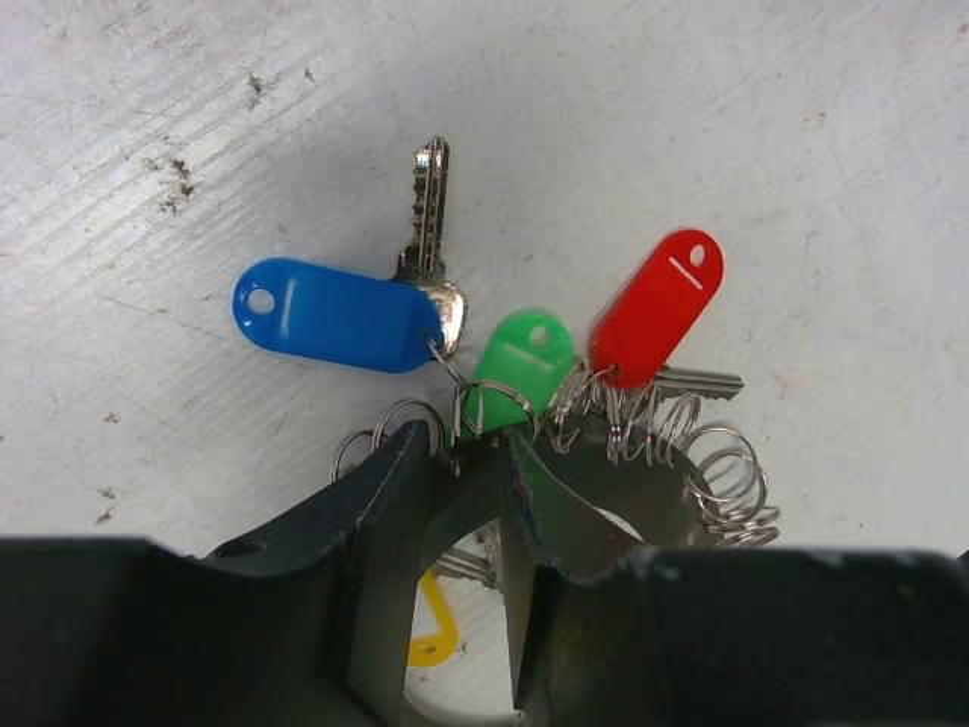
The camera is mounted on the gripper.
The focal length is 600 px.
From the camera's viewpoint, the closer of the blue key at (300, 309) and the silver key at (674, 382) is the blue key.
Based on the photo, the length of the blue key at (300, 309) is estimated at 4.9cm.
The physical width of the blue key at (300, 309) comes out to 2.1cm.
